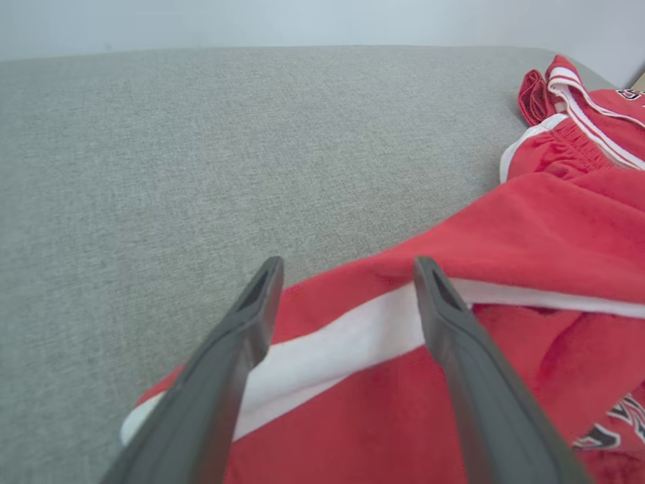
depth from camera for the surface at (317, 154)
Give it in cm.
19.7 cm
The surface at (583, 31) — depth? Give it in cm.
67.3 cm
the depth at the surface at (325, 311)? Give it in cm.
10.8 cm
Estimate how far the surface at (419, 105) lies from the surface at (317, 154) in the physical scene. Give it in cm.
11.4 cm
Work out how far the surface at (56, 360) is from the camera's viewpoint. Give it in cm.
11.6 cm
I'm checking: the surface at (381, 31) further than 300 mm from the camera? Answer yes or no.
yes
